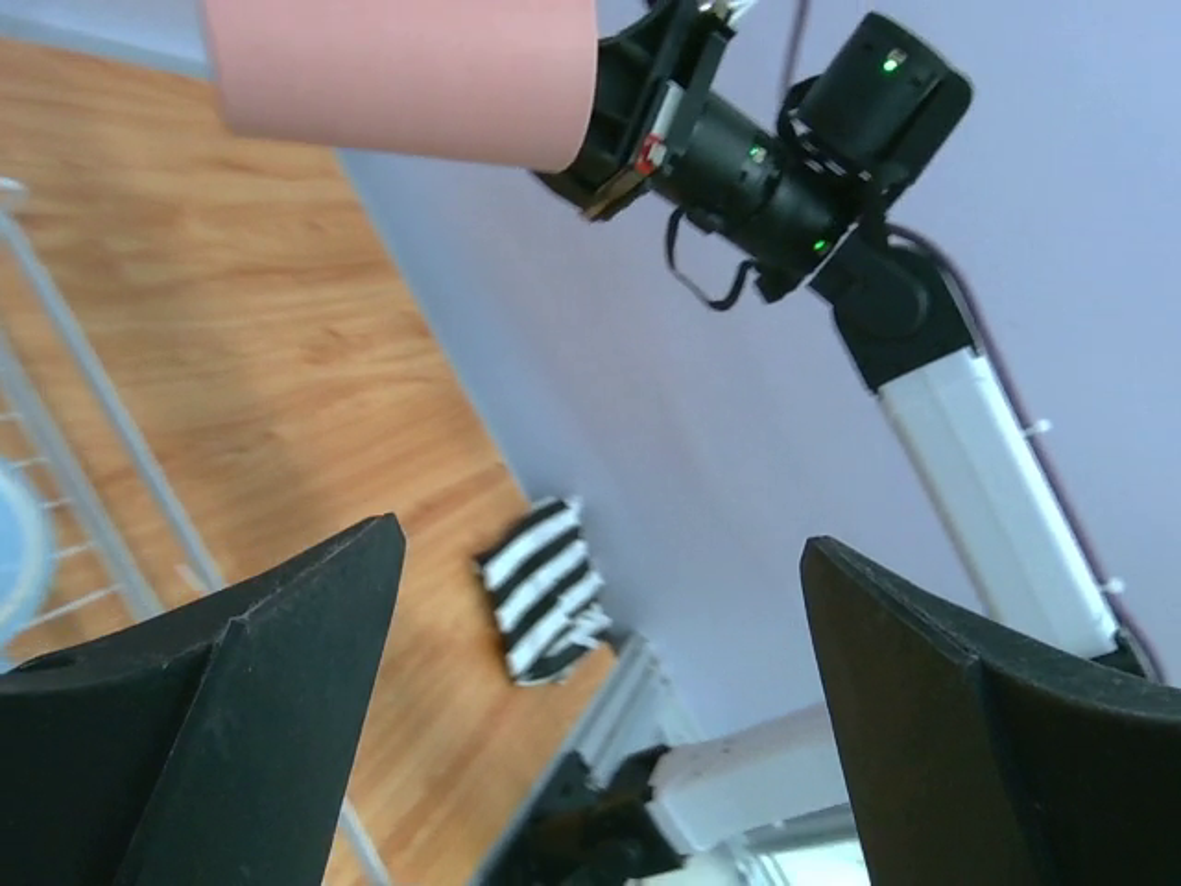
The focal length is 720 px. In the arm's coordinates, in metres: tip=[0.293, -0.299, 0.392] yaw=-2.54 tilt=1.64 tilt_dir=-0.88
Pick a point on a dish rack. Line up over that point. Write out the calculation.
Dish rack: at (93, 554)
Spot straight below the gripper: left of the picture
Gap right in the picture ≈ -0.021 m, ignoring height (the point only appears right of the landing spot because of the viewpoint)
Gap up in the picture ≈ 0.160 m
Picture right, in the arm's axes = (cos(yaw), sin(yaw)) = (cos(-2.54), sin(-2.54)) = (-0.824, -0.566)
Picture up, in the arm's axes = (-sin(yaw), cos(yaw)) = (0.566, -0.824)
Move = gap right × picture right + gap up × picture up = -0.021 × (-0.824, -0.566) + 0.160 × (0.566, -0.824) = (0.108, -0.120) m
New position = tip + move = (0.293, -0.299) + (0.108, -0.120) = (0.401, -0.419) m
Length of the move = √(0.108² + (-0.120)²) = 0.161 m
Lined up before moving (within 0.02 m)? 0.161 ≥ 0.02, so no
